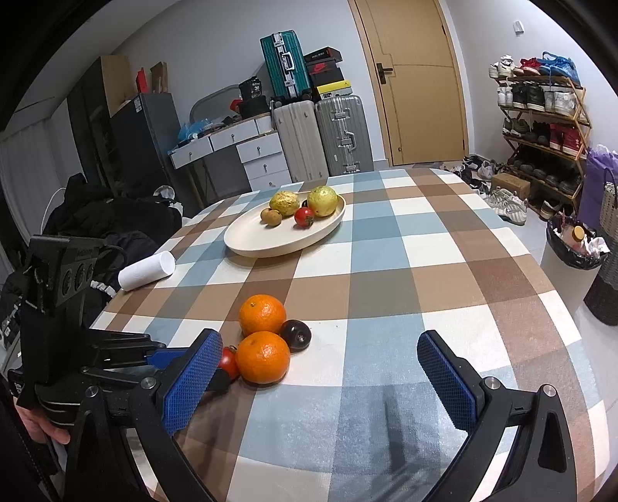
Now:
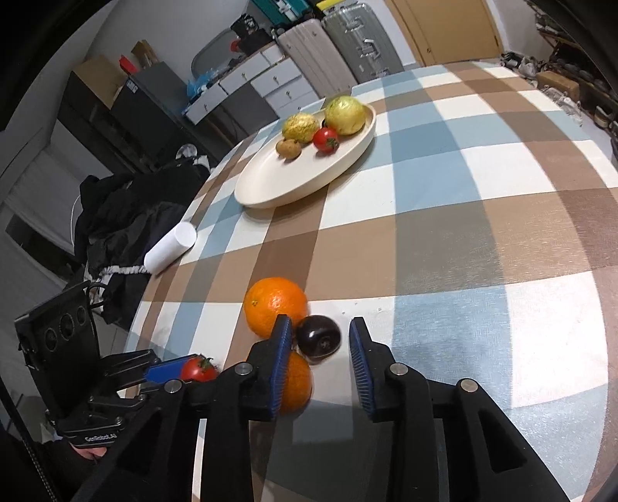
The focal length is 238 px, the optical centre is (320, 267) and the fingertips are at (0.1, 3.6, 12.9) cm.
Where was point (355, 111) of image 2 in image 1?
[331, 199]
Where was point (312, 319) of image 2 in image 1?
[293, 321]
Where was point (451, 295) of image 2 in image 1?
[386, 319]
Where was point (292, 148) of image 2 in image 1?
[275, 217]
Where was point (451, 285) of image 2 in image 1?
[386, 313]
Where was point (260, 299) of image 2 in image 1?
[258, 302]
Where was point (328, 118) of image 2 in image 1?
[309, 200]
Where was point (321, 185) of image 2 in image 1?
[296, 248]
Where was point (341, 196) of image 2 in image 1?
[311, 259]
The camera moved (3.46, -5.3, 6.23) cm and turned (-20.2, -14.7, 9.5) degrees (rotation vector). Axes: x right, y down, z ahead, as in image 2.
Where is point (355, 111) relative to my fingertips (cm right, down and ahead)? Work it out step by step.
Same point in image 1: (331, 199)
Lens distortion: too large to triangulate
Depth by eye: about 23.3 cm
Right of the camera: about 4.2 cm
Down from the camera: about -18.3 cm
From the fingertips = (right, down, depth) - fingertips = (4.2, -18.3, 23.3) - (0.1, 3.6, 12.9) = (4.1, -21.9, 10.4) cm
Between the fingers? no
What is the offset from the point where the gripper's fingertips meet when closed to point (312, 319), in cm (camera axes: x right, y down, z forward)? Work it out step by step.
Same point in image 1: (293, 321)
Lens distortion: small
Corrected for the turn = (293, 321) rotated by (20.2, 14.7, -9.5) degrees = (357, 235)
Disparity in y = 235 - 319 = -84 px
Pixels from centre = 235 - 267 = -32 px
Depth = (focal length * move down - pixels from centre * move ahead) / disparity = (238 * (-5.3) - (-32) * 6.23) / (-84) = (-1261.4 - (-199.36)) / (-84) = -1062.04 / (-84) = 12.6 cm
Right of the camera = (x - centre x) * depth / focal length = (312 - 320) * 12.6 / 238 = -0.4 cm
Down from the camera = (y - centre y) * depth / focal length = (319 - 267) * 12.6 / 238 = 2.8 cm
From the fingertips = (right, down, depth) - fingertips = (-0.4, 2.8, 12.6) - (0.1, 3.6, 12.9) = (-0.5, -0.8, -0.3) cm
Between the fingers? yes
